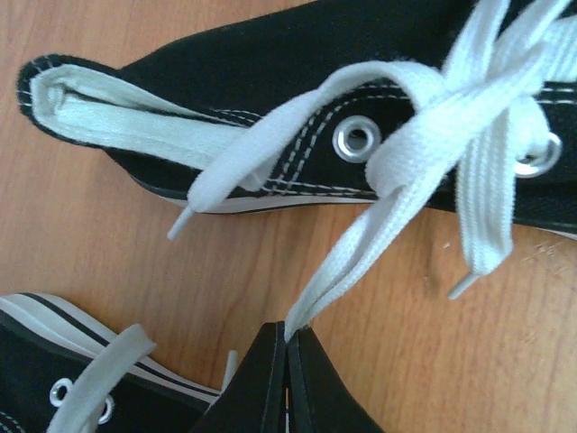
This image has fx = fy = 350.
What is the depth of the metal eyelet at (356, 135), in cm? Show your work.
Actual size ≈ 1.2 cm
Opposite edges: (341, 157), (369, 119)
Size in the image = √((369 - 341)² + (157 - 119)²) = 47 px
Distance from the camera = focal length × actual size / size in the image = 350 × 1.2 / 47 = 8.9 cm
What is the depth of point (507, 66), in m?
0.074
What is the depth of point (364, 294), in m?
0.122
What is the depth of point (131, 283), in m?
0.158
